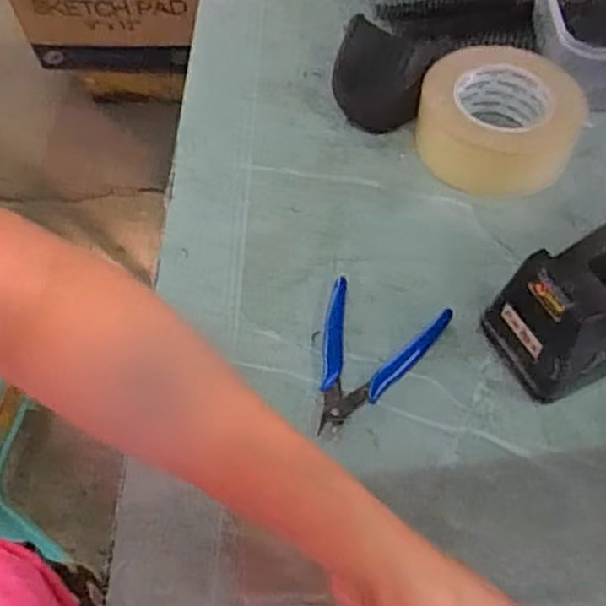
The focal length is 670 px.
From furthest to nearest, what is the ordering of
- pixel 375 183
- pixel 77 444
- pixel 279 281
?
pixel 77 444, pixel 375 183, pixel 279 281

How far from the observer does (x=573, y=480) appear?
0.419 m

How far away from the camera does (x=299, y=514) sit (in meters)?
0.289

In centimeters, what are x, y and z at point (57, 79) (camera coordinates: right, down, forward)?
(-67.9, -61.8, 189.7)

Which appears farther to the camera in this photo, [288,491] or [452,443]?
[452,443]

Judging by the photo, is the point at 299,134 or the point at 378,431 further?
the point at 299,134

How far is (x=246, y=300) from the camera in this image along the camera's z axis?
0.499m

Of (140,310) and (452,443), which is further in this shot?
(452,443)

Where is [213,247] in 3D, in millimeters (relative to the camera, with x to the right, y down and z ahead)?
(-69, -43, 524)

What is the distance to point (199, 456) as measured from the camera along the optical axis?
291mm

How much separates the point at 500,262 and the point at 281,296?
17.2 centimetres

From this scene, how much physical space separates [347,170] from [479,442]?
25.9 centimetres

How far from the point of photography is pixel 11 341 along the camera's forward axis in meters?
0.280

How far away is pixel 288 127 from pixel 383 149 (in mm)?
89

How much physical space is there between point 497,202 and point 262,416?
0.342 m

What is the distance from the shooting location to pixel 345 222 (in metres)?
0.536

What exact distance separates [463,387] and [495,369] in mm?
27

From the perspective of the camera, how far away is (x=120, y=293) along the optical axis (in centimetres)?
29.6

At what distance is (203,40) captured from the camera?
68.7 cm

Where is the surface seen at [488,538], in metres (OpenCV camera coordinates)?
(0.113, 0.144, 0.400)

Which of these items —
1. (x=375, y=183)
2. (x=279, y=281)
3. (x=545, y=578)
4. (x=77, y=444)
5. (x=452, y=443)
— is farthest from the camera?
(x=77, y=444)

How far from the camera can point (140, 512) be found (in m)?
0.405
